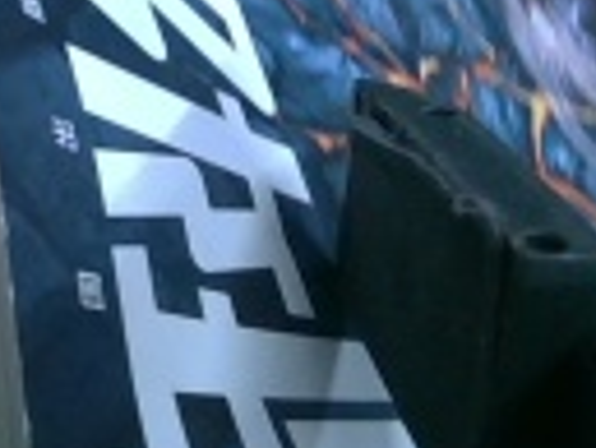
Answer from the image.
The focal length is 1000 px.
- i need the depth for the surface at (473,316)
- Approx. 8.0 centimeters
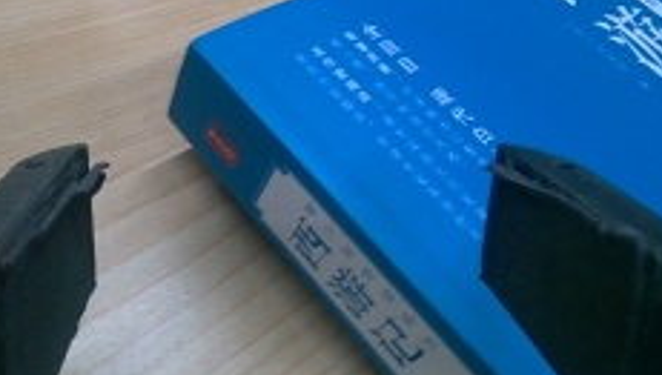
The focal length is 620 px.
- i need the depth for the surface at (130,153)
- Approx. 16.5 centimeters
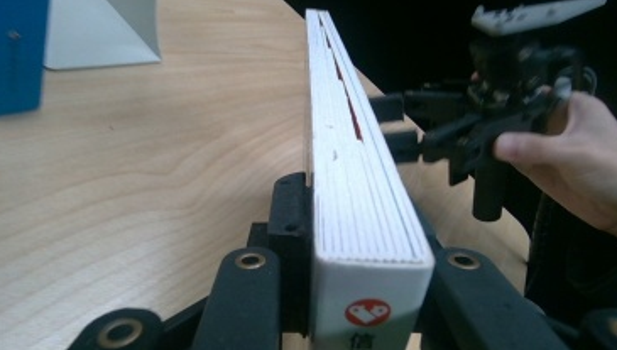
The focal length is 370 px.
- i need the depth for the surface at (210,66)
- Approx. 31.5 centimeters
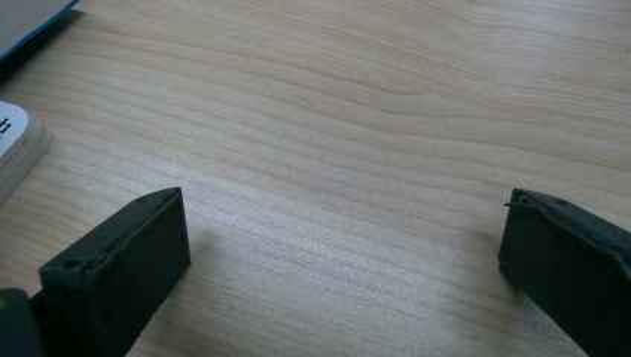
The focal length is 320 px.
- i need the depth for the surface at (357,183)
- Approx. 10.8 centimeters
